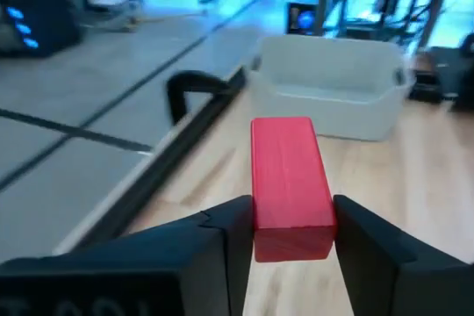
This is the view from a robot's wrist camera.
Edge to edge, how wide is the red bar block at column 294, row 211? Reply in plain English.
Width-wise, the red bar block at column 294, row 211 comes in at 2.7 cm.
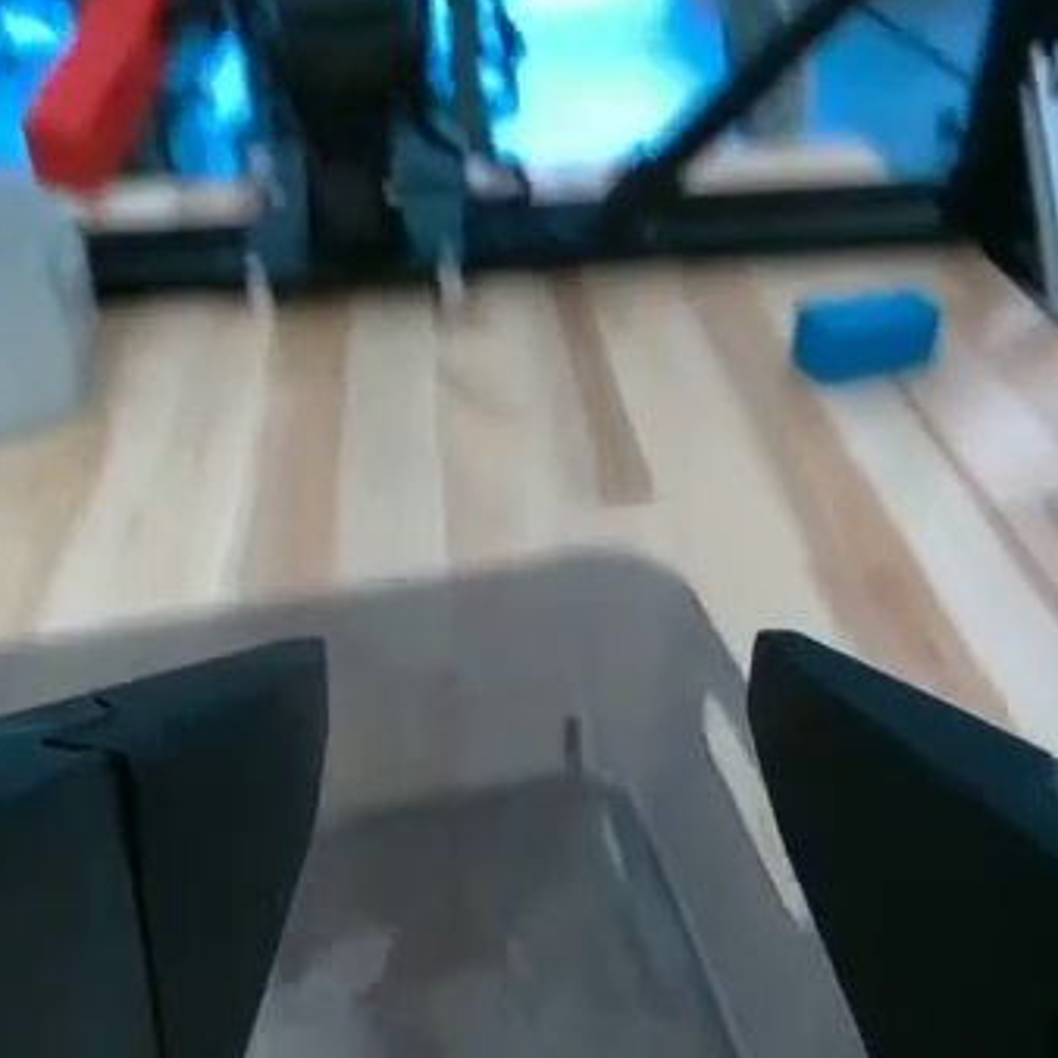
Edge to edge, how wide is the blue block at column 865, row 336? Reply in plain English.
Width-wise, the blue block at column 865, row 336 comes in at 3.8 cm.
